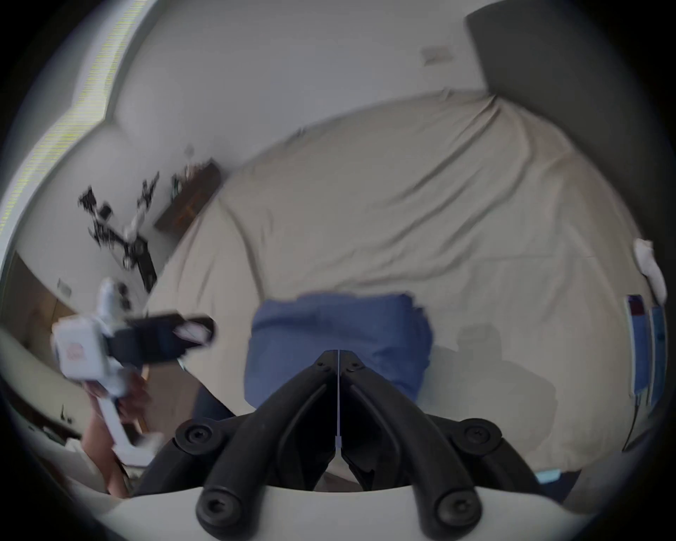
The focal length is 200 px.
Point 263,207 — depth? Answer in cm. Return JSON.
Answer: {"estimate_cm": 63.4}
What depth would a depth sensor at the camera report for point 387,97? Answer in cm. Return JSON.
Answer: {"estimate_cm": 89.8}
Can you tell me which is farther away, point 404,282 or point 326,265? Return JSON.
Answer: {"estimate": "point 326,265"}
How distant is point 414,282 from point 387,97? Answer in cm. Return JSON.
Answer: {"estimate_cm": 126.6}
